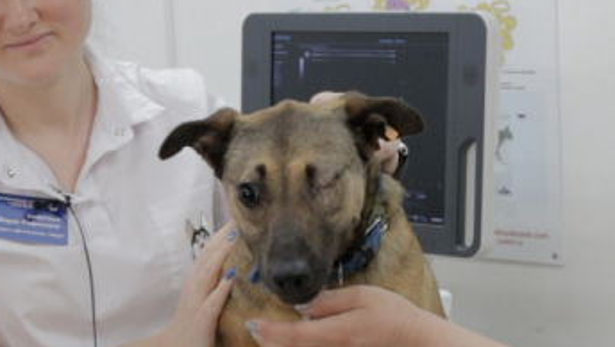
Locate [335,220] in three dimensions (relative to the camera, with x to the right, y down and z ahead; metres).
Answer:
(0.03, 0.06, 1.45)

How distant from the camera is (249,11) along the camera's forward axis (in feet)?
9.38

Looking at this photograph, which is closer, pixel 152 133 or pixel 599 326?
pixel 152 133

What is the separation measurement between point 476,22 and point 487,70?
0.09 m

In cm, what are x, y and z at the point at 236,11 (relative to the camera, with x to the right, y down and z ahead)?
(-16, -38, 286)

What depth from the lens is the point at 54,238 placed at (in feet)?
5.13

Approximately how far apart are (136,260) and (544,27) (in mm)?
1096

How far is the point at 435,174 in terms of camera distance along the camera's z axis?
2.10 metres

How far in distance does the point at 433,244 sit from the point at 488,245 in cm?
15

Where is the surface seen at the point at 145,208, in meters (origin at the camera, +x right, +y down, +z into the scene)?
(-0.22, 0.05, 1.64)

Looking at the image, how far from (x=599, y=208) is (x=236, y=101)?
98 cm

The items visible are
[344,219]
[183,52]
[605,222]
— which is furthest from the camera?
[183,52]

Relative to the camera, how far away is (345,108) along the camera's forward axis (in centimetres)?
152

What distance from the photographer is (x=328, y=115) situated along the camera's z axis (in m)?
1.52

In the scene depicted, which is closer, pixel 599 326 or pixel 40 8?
pixel 40 8

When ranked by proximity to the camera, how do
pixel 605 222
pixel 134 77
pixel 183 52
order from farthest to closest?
pixel 183 52 → pixel 605 222 → pixel 134 77

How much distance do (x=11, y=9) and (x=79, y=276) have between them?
347 millimetres

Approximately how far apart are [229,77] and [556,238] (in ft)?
3.10

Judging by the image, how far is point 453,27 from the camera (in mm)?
2063

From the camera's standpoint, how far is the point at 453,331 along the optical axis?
49.8 inches

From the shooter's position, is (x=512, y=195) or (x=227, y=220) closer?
(x=227, y=220)

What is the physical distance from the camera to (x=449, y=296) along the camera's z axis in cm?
230

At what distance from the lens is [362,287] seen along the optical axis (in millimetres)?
1343
